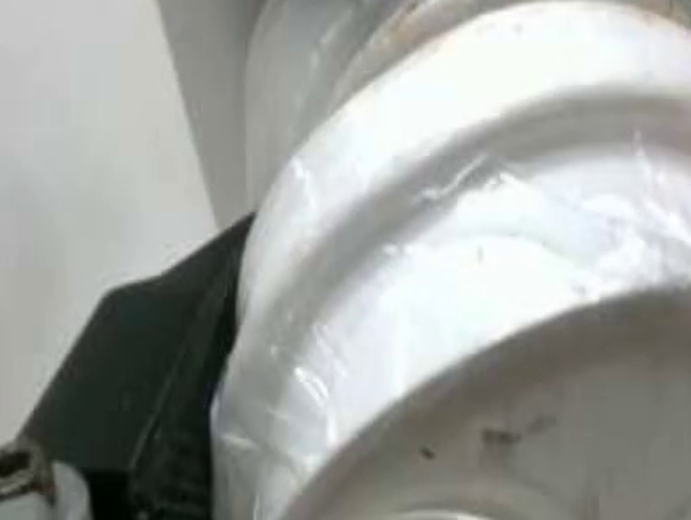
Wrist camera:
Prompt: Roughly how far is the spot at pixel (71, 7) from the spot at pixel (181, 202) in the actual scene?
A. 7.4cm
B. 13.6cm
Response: B. 13.6cm

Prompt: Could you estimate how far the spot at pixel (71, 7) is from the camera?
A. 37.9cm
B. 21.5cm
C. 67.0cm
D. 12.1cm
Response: C. 67.0cm

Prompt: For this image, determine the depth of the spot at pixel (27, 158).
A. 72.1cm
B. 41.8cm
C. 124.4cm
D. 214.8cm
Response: A. 72.1cm

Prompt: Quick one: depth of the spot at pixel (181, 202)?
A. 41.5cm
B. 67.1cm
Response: B. 67.1cm

